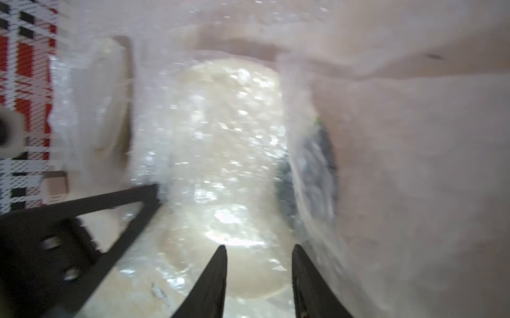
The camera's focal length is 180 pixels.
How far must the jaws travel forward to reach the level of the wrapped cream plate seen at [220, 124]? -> 5.1 cm
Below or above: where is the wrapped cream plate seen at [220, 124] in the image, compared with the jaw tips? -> Above
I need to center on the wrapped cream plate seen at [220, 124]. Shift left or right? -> Left
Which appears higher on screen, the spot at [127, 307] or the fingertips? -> The fingertips
